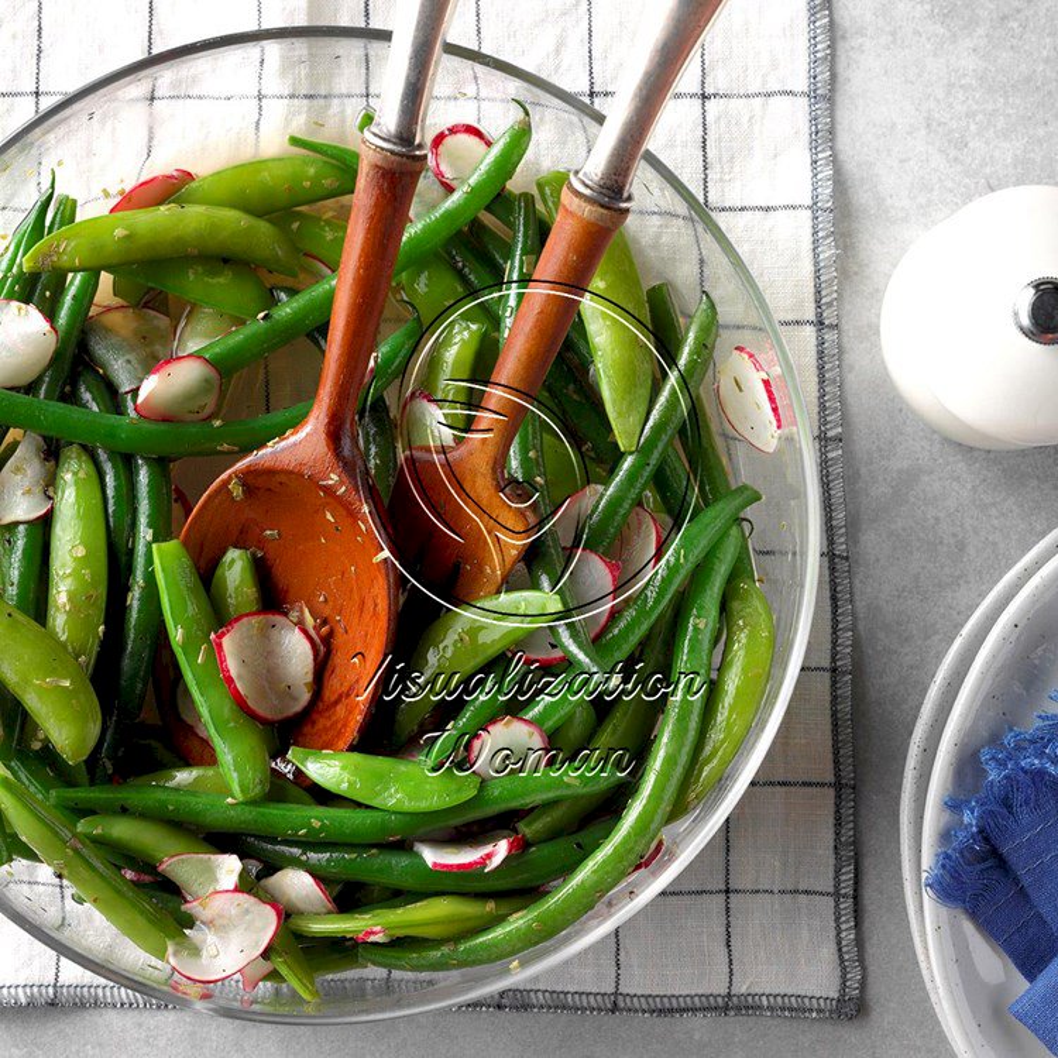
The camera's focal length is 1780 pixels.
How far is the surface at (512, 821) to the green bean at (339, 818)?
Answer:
47 mm
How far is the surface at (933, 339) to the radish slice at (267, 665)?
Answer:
197 mm
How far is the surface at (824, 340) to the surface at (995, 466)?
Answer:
61 mm
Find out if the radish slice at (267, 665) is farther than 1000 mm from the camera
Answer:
no
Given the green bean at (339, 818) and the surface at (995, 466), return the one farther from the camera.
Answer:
the surface at (995, 466)
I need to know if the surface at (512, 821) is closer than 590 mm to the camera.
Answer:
yes
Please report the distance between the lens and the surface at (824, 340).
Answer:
503 mm
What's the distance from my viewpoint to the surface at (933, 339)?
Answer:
478 mm
